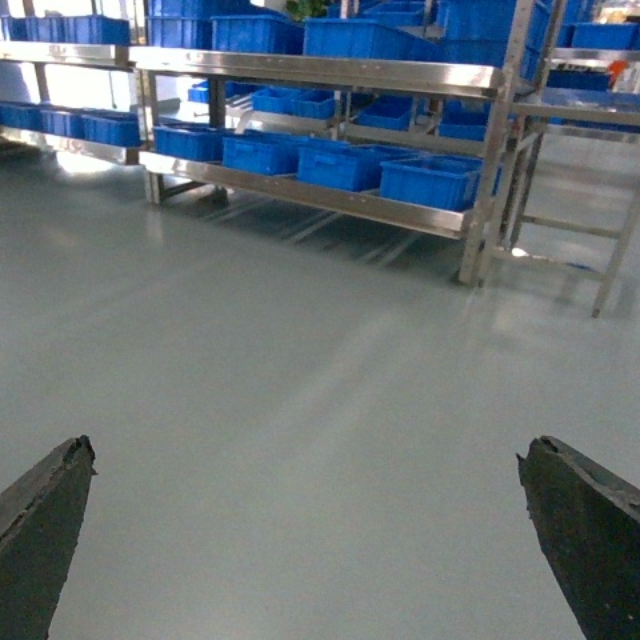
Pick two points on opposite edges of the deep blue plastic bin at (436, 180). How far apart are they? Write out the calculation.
Real size ≈ 39.2 cm
Opposite edges: (383, 171), (475, 187)
Size in pixels = √((475 − 383)² + (187 − 171)²) = 93 px
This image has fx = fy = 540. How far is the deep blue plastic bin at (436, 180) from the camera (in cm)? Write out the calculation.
Distance from the camera = focal length × real size ÷ size in pixels = 540 × 39.2 ÷ 93 = 227.6 cm
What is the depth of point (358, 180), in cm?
246.6
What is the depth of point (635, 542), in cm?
7.3
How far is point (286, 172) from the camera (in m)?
2.720
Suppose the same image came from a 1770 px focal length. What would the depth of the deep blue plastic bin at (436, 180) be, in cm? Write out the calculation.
Distance from the camera = focal length × real size ÷ size in pixels = 1770 × 39.2 ÷ 93 = 746.1 cm
